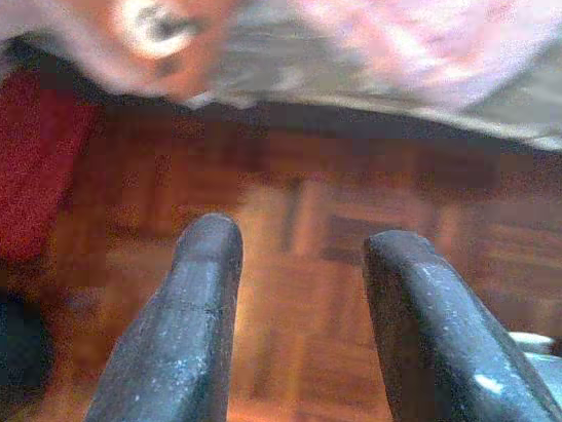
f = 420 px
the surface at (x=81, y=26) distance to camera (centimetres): 32
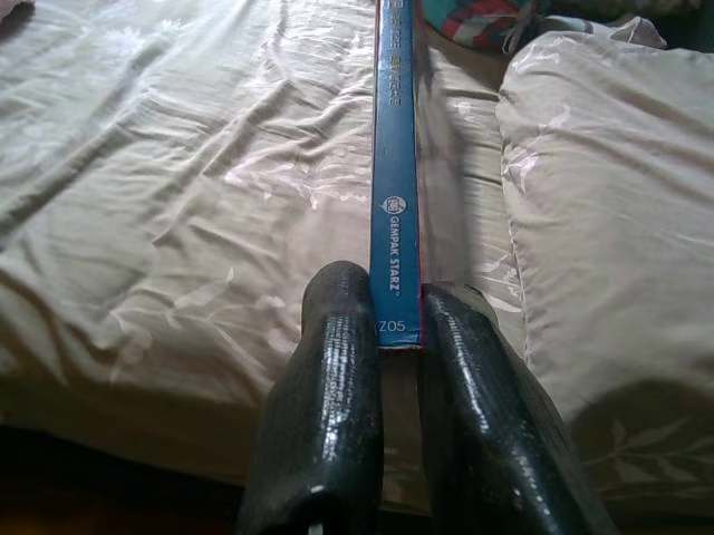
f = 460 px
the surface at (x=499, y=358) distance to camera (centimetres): 7
